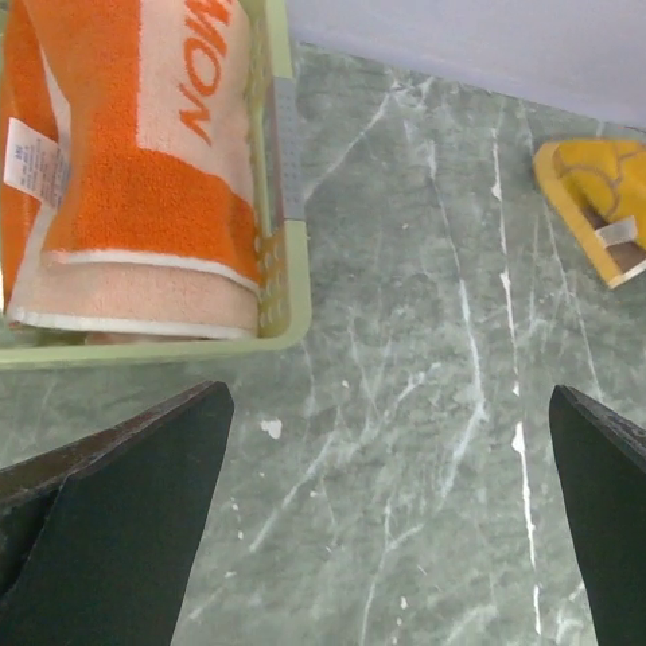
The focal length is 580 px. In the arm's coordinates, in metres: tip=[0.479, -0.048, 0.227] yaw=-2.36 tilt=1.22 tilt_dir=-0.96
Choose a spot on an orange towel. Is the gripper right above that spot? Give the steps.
Orange towel: at (112, 162)
Going straight down, the gripper lands at: (243, 453)
Error right in the picture ≈ -0.082 m
Error up in the picture ≈ 0.111 m
Picture right, in the arm's axes = (cos(yaw), sin(yaw)) = (cos(-2.36), sin(-2.36)) = (-0.710, -0.704)
Picture up, in the arm's axes = (-sin(yaw), cos(yaw)) = (0.704, -0.710)
Move = error right · picture right + error up · picture up = -0.082 · (-0.710, -0.704) + 0.111 · (0.704, -0.710) = (0.136, -0.021) m
Target = tip + move = (0.479, -0.048) + (0.136, -0.021) = (0.615, -0.069) m
Distance to move = √(0.136² + (-0.021)²) = 0.138 m
Lined up (within 0.02 m)? 0.138 ≥ 0.02, so no
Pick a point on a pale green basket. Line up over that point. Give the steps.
Pale green basket: at (295, 290)
Going straight down, the gripper lands at: (243, 453)
Error right in the picture ≈ 0.003 m
Error up in the picture ≈ 0.071 m
Picture right, in the arm's axes = (cos(yaw), sin(yaw)) = (cos(-2.36), sin(-2.36)) = (-0.710, -0.704)
Picture up, in the arm's axes = (-sin(yaw), cos(yaw)) = (0.704, -0.710)
Move = error right · picture right + error up · picture up = 0.003 · (-0.710, -0.704) + 0.071 · (0.704, -0.710) = (0.048, -0.053) m
Target = tip + move = (0.479, -0.048) + (0.048, -0.053) = (0.527, -0.101) m
Distance to move = √(0.048² + (-0.053)²) = 0.072 m
Already lined up (within 0.02 m)? 0.072 ≥ 0.02, so no
